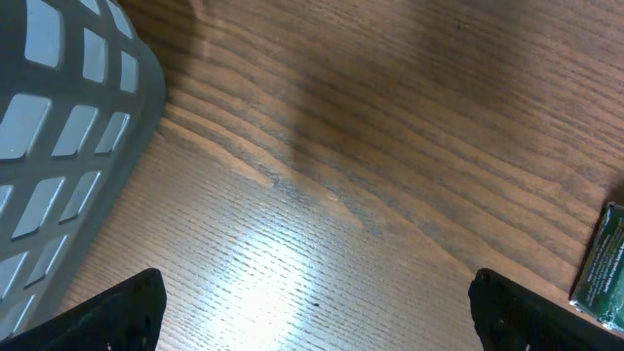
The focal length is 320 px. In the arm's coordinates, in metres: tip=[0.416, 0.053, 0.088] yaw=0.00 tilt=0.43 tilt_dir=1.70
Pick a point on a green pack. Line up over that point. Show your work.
Green pack: pixel (597, 300)
Where the gripper would land: (323, 226)
Offset right in the picture ≈ 0.151 m
Offset up in the picture ≈ -0.036 m
Picture right, in the arm's axes = (cos(yaw), sin(yaw)) = (cos(0.00), sin(0.00)) = (1.000, 0.000)
Picture up, in the arm's axes = (-sin(yaw), cos(yaw)) = (0.000, 1.000)
Move = offset right × picture right + offset up × picture up = 0.151 × (1.000, 0.000) + (-0.036) × (0.000, 1.000) = (0.151, -0.036) m
Target = tip + move = (0.416, 0.053) + (0.151, -0.036) = (0.567, 0.017) m
Length of the move = √(0.151² + (-0.036)²) = 0.155 m
Lined up before the move (within 0.02 m)? 0.155 ≥ 0.02, so no
